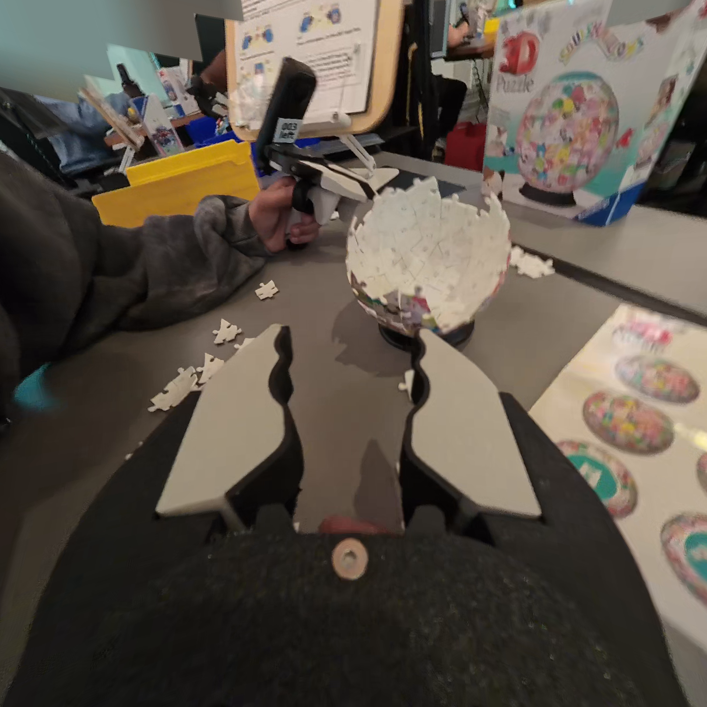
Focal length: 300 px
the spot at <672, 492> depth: 16.5cm
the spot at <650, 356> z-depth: 22.5cm
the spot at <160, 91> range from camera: 182.0cm
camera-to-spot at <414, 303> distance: 20.1cm
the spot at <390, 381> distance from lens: 25.3cm
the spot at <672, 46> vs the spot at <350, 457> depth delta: 3.4cm
